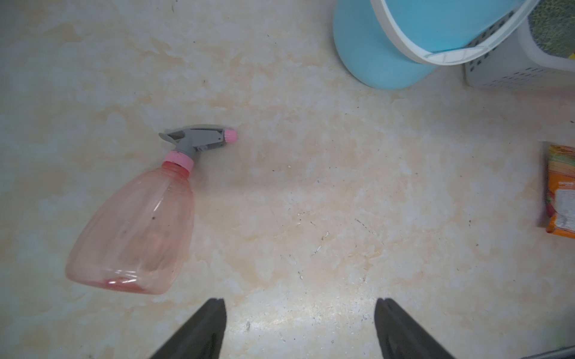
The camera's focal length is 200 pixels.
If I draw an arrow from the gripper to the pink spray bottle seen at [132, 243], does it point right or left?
left

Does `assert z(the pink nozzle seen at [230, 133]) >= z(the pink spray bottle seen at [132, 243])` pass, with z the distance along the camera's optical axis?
yes

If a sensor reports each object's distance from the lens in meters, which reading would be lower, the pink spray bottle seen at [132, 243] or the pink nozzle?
the pink spray bottle

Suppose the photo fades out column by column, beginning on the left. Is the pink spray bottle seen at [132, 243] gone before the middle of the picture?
yes

